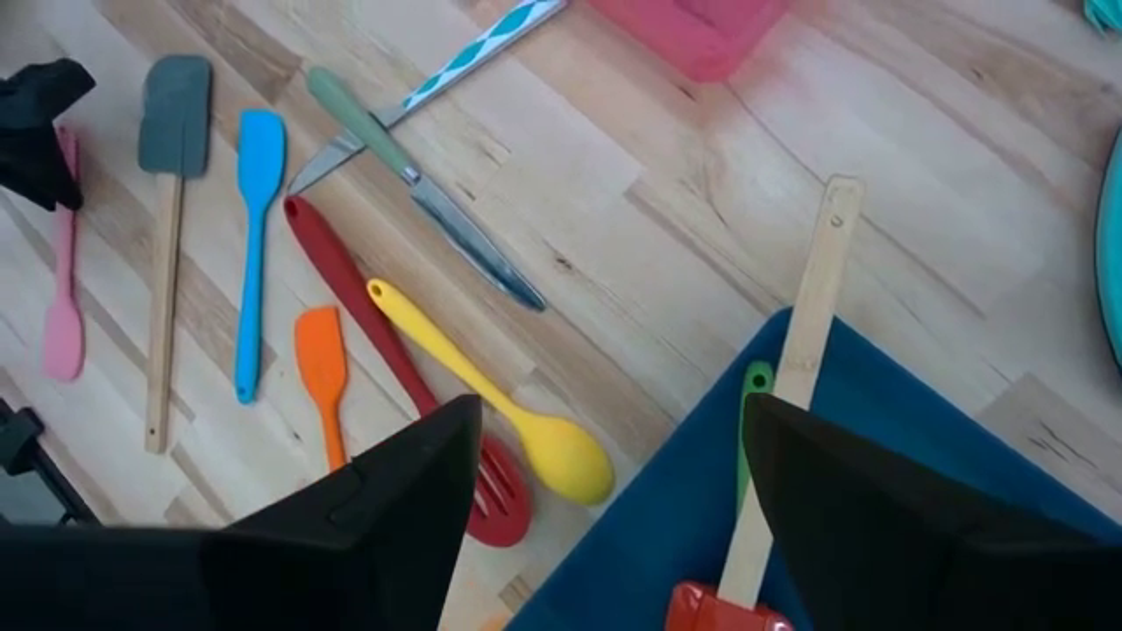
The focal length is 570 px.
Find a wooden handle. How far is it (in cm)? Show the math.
Pixel: (169, 184)
Endpoints: (154, 451), (170, 174)
Size in the image = sqrt((170 - 154)^2 + (451 - 174)^2) = 277 px
Actual size ≈ 21.4 cm
Depth = focal length * actual size / size in the image = 570 * 21.4 / 277 = 44.0 cm
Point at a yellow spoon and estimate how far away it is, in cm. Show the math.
Pixel: (570, 461)
Endpoints: (369, 294), (608, 493)
Size in the image = sqrt((608 - 369)^2 + (493 - 294)^2) = 311 px
Actual size ≈ 19.7 cm
Depth = focal length * actual size / size in the image = 570 * 19.7 / 311 = 36.1 cm
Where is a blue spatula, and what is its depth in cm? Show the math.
Pixel: (263, 125)
Endpoints: (258, 376), (262, 111)
Size in the image = sqrt((262 - 258)^2 + (376 - 111)^2) = 265 px
Actual size ≈ 18.8 cm
Depth = focal length * actual size / size in the image = 570 * 18.8 / 265 = 40.4 cm
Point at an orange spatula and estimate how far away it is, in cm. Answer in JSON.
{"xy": [321, 356], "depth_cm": 39.1}
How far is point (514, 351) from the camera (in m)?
0.353
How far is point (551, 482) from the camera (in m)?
0.344
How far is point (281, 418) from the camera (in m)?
0.407
